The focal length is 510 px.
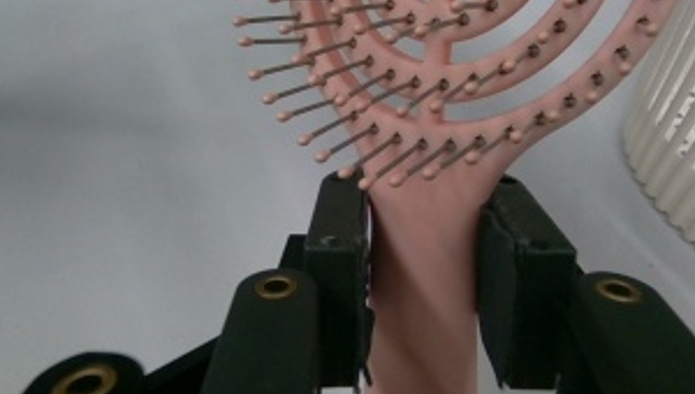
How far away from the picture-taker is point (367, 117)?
0.257 feet

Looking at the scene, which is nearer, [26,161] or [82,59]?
[26,161]

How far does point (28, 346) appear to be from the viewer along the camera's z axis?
0.18m

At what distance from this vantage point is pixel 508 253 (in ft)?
0.24

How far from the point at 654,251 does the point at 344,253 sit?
0.17 m

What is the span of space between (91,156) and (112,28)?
9.7 cm

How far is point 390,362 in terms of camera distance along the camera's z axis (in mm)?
86

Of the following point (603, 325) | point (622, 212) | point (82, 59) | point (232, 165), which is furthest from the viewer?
point (82, 59)

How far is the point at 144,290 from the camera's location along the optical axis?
0.19m

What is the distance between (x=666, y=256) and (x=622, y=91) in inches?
3.68

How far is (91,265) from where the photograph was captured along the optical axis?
0.20 meters

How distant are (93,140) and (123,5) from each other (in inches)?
4.33

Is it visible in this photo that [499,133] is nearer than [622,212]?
Yes

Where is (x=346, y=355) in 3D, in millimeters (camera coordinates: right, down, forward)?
(0, 23, 74)

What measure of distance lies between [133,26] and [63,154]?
9.6 cm

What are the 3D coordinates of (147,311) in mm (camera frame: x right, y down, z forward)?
(-72, 41, 187)

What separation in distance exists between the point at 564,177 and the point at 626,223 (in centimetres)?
3.1

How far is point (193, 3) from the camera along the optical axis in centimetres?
30.0

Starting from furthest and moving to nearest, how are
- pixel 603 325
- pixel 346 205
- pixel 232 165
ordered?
pixel 232 165 → pixel 346 205 → pixel 603 325

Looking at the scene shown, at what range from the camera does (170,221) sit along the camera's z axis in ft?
0.69

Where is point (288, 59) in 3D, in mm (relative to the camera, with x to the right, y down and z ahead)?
(-31, -74, 266)

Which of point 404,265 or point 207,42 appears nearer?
point 404,265

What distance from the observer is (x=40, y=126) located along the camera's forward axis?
0.800ft
